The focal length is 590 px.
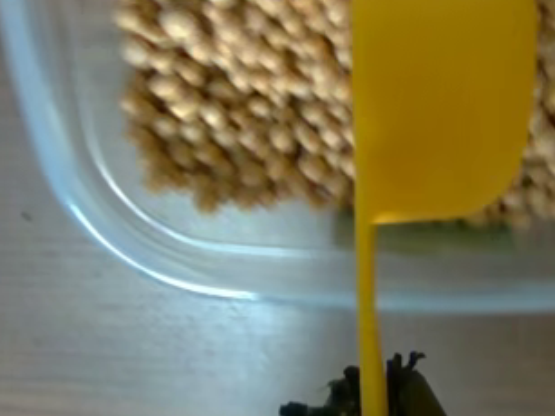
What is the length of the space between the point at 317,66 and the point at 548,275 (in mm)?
76

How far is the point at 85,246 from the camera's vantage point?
23.5cm

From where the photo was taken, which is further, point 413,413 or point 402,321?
point 402,321

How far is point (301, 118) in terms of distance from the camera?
0.143 m

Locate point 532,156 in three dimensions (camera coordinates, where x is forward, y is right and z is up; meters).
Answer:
(0.140, 0.064, 0.013)

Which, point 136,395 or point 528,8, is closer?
point 528,8

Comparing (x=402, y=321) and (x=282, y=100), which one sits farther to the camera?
(x=402, y=321)

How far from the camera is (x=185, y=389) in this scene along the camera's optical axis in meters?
0.272

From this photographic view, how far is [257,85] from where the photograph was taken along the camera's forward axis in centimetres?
13.9

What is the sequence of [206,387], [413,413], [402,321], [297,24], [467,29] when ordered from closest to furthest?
[413,413] < [467,29] < [297,24] < [402,321] < [206,387]

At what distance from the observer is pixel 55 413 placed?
0.945ft

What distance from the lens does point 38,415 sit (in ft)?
0.950

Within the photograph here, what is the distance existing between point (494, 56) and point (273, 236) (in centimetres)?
7.1

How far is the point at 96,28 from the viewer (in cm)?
13.0

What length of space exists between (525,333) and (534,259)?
0.364 feet

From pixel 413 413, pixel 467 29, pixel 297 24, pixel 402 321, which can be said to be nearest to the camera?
pixel 413 413

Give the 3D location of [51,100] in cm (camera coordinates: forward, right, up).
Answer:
(12.6, -4.5, 2.2)

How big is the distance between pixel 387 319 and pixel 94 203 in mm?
142

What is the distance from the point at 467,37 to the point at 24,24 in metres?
0.082

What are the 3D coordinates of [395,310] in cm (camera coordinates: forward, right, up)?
(23.8, 4.9, -4.2)

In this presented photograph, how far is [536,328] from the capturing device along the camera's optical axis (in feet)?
0.772

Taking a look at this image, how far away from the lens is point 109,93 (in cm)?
13.6
